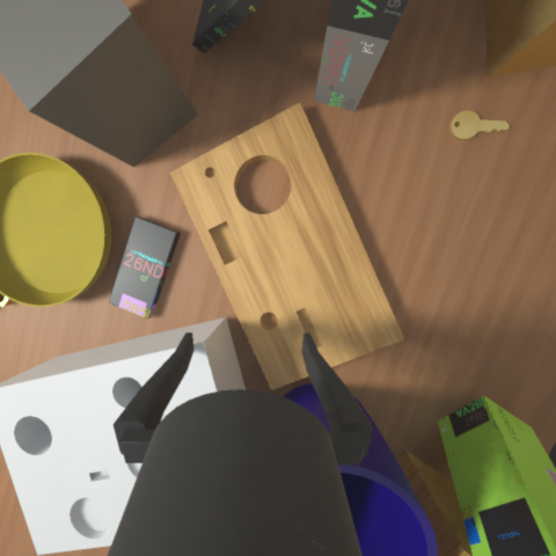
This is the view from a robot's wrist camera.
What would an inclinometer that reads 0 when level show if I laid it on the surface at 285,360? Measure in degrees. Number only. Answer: 0
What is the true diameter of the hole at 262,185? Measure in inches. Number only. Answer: 1.7
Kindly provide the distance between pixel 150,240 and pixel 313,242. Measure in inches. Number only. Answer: 5.2
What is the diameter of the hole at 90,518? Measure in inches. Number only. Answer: 1.3
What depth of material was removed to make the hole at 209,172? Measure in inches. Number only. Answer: 0.2
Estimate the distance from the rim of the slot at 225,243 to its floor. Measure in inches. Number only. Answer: 0.4
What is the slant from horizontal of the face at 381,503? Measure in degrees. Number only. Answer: 88
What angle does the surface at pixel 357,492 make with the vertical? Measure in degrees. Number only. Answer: 4
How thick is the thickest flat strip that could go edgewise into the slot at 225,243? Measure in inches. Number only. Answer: 0.6
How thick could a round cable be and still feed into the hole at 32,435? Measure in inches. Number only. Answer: 1.2
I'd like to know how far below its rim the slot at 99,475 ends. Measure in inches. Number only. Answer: 0.2
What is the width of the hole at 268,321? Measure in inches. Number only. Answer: 0.6
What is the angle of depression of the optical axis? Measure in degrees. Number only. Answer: 84
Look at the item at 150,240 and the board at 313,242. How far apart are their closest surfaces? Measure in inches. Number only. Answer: 0.6
